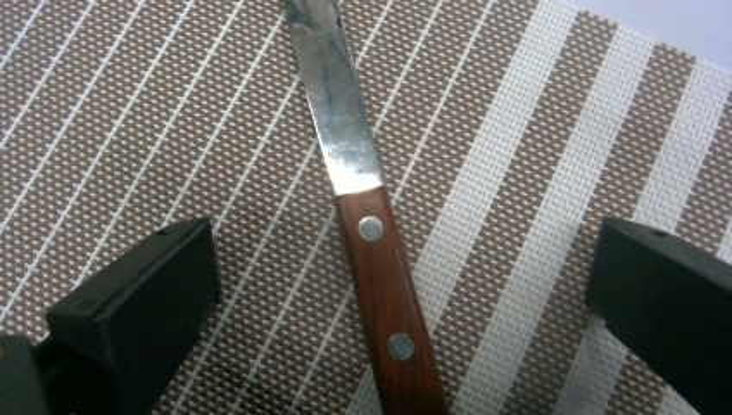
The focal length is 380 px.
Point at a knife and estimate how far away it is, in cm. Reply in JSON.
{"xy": [397, 338], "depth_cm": 8.3}
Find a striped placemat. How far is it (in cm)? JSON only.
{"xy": [553, 123], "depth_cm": 10.0}
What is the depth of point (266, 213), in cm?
9.7
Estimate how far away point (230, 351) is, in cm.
9.2
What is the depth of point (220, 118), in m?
0.10
